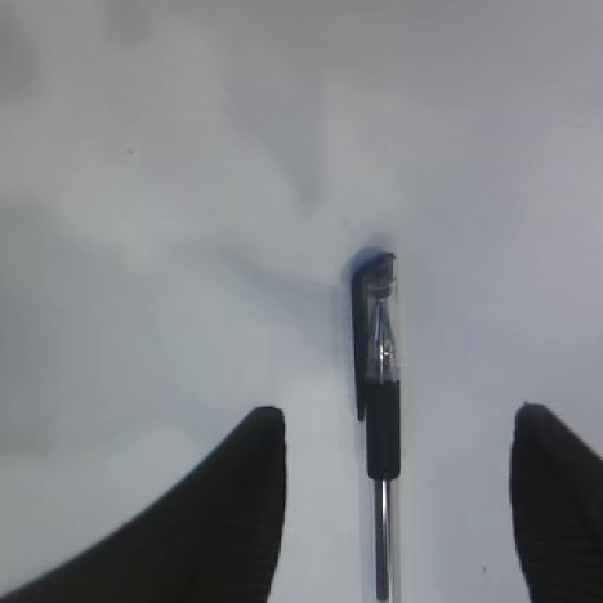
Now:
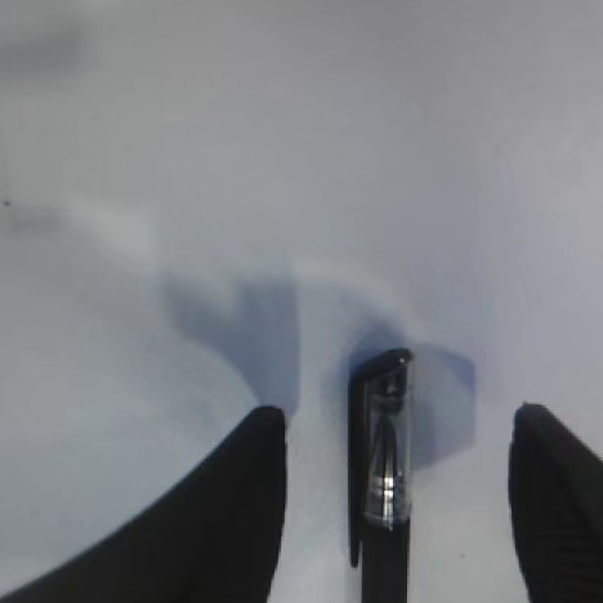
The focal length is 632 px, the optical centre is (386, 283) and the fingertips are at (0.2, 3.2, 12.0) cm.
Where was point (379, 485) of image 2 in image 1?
[376, 351]
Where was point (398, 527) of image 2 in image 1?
[391, 383]
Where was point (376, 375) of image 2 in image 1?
[371, 269]
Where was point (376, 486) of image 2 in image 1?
[375, 352]
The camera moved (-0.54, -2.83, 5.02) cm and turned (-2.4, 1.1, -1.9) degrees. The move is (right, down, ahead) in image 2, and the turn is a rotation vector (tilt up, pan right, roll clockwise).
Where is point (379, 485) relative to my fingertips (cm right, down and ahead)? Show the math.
In image 1: (376, 351)
Lens distortion: small
Corrected for the turn = (376, 351) rotated by (2.4, -1.1, 1.9) degrees = (362, 324)
Shift in y = 324 - 485 = -161 px
Pixels from centre = 324 - 283 = 41 px
Depth = (focal length · move down - pixels from centre · move ahead) / shift = (632 · (-2.83) - 41 · 5.02) / (-161) = (-1788.56 - 205.82) / (-161) = -1994.38 / (-161) = 12.4 cm
Right of the camera = (x - centre x) · depth / focal length = (379 - 386) · 12.4 / 632 = -0.1 cm
Down from the camera = (y - centre y) · depth / focal length = (485 - 283) · 12.4 / 632 = 4.0 cm
From the fingertips = (right, down, depth) - fingertips = (-0.1, 4.0, 12.4) - (0.2, 3.2, 12.0) = (-0.3, 0.8, 0.4) cm
Would the fingertips close on that exact spot? yes
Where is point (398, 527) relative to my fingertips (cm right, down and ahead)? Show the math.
In image 1: (391, 383)
Lens distortion: small
Corrected for the turn = (391, 383) rotated by (2.4, -1.1, 1.9) degrees = (376, 356)
Shift in y = 356 - 527 = -171 px
Pixels from centre = 356 - 283 = 73 px
Depth = (focal length · move down - pixels from centre · move ahead) / shift = (632 · (-2.83) - 73 · 5.02) / (-171) = (-1788.56 - 366.46) / (-171) = -2155.02 / (-171) = 12.6 cm
Right of the camera = (x - centre x) · depth / focal length = (398 - 386) · 12.6 / 632 = 0.2 cm
Down from the camera = (y - centre y) · depth / focal length = (527 - 283) · 12.6 / 632 = 4.9 cm
From the fingertips = (right, down, depth) - fingertips = (0.2, 4.9, 12.6) - (0.2, 3.2, 12.0) = (0.0, 1.7, 0.6) cm
Would the fingertips close on that exact spot? maybe
